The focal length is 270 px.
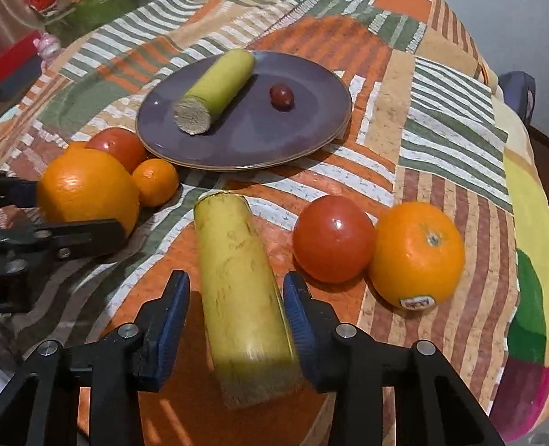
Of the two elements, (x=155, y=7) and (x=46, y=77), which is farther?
(x=155, y=7)

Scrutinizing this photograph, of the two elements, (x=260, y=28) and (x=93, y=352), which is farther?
(x=260, y=28)

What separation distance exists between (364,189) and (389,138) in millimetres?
73

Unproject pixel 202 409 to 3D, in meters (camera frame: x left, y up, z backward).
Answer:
(0.030, -0.088, -0.105)

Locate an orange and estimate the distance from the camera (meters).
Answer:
[418, 253], 0.127 meters

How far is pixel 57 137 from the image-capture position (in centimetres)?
21.1

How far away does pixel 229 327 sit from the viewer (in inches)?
3.80

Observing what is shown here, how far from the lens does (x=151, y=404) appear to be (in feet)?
0.34

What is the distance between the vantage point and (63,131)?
21.8 cm

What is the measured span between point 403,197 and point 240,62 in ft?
0.62

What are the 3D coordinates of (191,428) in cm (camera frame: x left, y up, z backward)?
(3.4, -9.8, -9.8)

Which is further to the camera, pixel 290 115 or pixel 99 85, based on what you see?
pixel 99 85

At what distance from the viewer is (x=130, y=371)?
60mm

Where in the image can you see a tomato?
[333,238]

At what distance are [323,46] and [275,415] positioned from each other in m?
0.38

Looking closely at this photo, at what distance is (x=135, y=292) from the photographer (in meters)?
0.13

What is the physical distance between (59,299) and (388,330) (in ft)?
0.62

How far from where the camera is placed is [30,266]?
0.221 feet

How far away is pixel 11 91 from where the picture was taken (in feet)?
1.85
